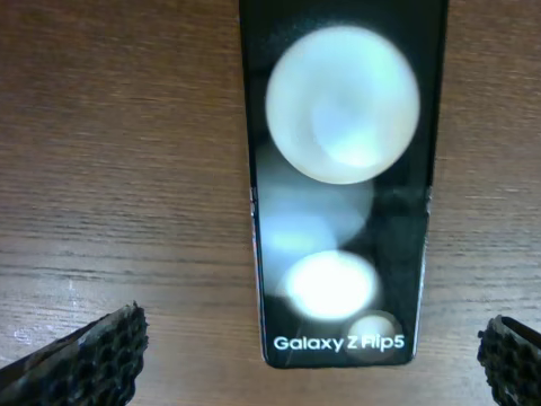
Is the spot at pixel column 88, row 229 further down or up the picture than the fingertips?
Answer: up
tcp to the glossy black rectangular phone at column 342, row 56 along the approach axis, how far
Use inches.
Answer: 2.7
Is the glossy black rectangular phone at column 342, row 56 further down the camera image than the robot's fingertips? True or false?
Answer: false
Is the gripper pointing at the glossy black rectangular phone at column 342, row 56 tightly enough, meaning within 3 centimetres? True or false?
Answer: false
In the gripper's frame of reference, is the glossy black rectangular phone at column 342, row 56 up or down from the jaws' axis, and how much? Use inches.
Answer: 2.4 up
